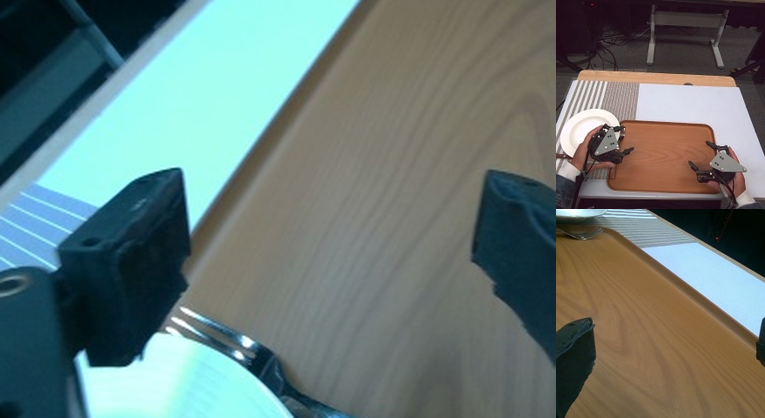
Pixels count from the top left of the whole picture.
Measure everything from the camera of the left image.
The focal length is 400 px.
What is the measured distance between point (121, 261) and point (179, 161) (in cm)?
23.1

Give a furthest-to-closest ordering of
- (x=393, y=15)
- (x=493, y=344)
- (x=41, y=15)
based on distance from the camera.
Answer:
(x=41, y=15)
(x=393, y=15)
(x=493, y=344)

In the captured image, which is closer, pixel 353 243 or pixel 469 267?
pixel 469 267

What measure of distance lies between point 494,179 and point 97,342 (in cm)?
9.3

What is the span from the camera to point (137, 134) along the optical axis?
34.8cm

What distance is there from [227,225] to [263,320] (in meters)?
0.066

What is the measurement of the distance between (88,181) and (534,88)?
321 mm

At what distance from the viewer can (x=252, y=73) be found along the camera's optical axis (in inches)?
13.18

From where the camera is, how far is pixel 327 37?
322mm

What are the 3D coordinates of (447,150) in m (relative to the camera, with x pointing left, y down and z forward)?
(-0.087, -0.030, 0.197)

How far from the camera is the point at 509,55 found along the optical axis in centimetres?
22.0

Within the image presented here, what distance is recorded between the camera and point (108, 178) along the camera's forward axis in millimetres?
324

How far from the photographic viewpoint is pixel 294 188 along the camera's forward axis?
0.738 feet

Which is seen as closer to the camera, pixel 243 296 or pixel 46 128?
pixel 243 296

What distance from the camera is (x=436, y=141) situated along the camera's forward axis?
0.667ft

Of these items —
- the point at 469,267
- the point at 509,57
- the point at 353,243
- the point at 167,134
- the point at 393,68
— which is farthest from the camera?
the point at 167,134

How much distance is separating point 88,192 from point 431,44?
276 mm

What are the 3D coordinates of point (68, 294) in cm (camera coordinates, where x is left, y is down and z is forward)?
(3.9, 1.6, 7.7)

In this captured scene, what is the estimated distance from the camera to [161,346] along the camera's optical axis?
0.159 metres

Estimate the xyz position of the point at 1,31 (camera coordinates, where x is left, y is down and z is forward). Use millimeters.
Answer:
(1077, -690, 1618)

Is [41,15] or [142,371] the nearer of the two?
[142,371]

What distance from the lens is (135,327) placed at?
0.080 metres

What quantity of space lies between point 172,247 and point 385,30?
10.22 inches
